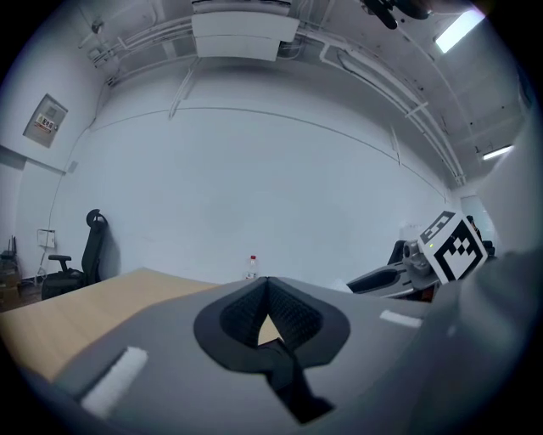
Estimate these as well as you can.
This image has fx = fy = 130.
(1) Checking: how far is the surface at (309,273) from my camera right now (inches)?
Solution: 34.2 inches
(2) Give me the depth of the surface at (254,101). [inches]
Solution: 38.0 inches
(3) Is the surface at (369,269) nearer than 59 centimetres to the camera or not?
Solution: no
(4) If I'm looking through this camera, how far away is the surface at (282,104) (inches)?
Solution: 39.6 inches
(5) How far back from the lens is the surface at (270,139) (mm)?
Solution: 934 millimetres
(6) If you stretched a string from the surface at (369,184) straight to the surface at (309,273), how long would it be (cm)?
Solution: 102.7 centimetres
